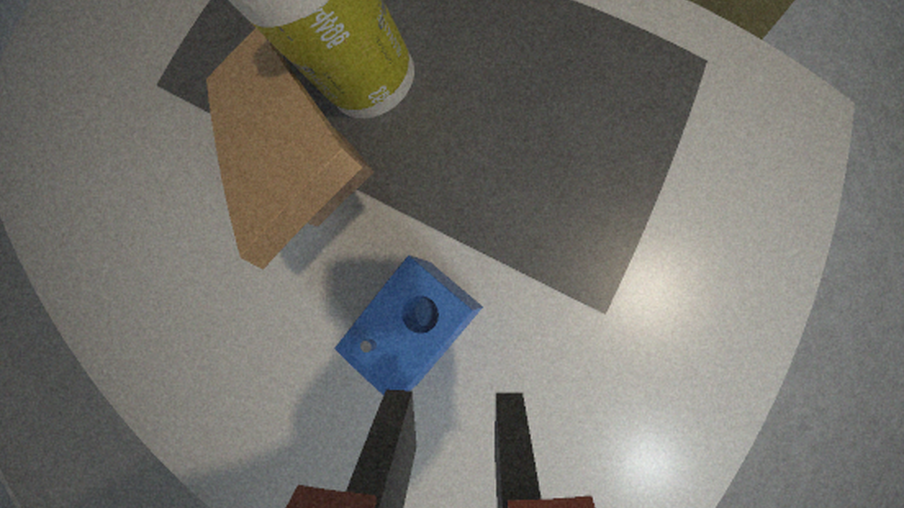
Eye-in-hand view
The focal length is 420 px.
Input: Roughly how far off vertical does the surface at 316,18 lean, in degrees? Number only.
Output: 0
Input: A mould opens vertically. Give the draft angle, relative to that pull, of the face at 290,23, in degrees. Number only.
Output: 0
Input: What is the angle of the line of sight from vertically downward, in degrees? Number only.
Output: 11
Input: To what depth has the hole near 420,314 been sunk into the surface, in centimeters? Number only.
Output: 2.7
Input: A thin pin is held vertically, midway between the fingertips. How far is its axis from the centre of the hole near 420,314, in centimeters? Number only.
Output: 4.5
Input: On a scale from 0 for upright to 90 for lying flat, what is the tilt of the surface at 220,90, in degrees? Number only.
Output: 66
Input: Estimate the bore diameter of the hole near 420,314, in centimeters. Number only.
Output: 2.0
